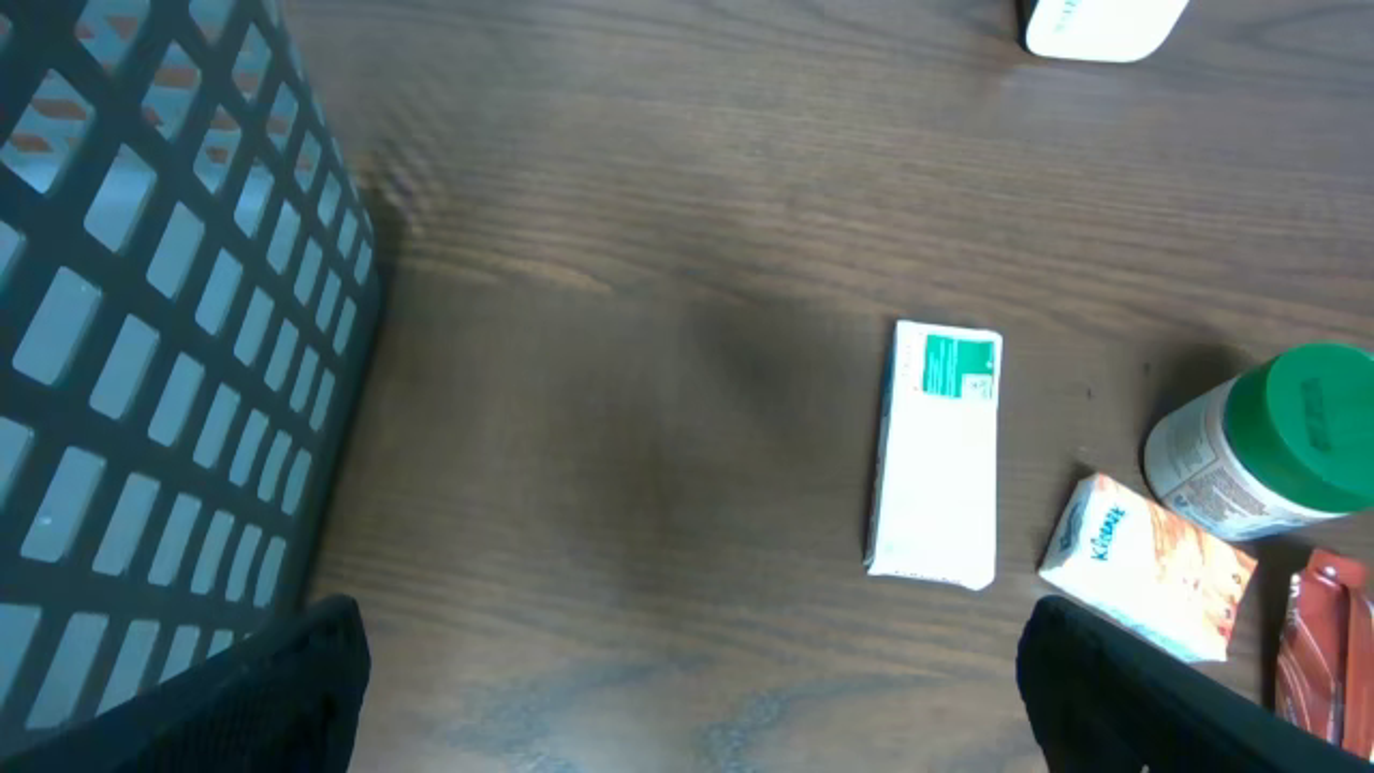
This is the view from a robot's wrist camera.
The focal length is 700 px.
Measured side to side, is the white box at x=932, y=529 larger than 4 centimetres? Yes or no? Yes
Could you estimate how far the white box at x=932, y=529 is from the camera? 30.4 centimetres
